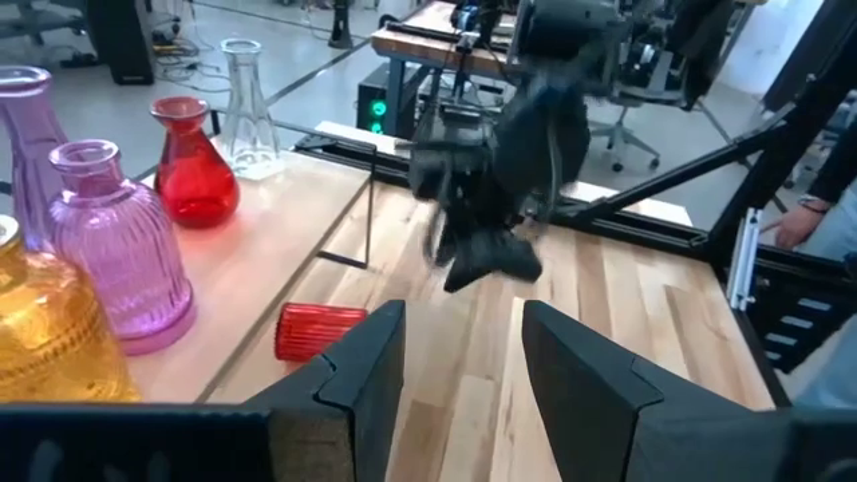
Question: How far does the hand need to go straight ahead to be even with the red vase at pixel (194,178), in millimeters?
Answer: About 265mm.

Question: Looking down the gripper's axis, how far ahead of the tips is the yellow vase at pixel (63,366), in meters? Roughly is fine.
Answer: About 0.06m.

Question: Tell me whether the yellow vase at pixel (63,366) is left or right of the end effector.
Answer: Left.

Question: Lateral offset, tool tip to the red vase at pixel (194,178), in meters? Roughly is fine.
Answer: Left: 0.21m.

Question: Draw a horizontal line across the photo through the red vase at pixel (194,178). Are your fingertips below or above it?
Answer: Below.

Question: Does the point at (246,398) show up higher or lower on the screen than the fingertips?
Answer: Lower.

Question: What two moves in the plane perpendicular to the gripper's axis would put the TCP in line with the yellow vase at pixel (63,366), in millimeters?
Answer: Left: 172mm; down: 59mm.

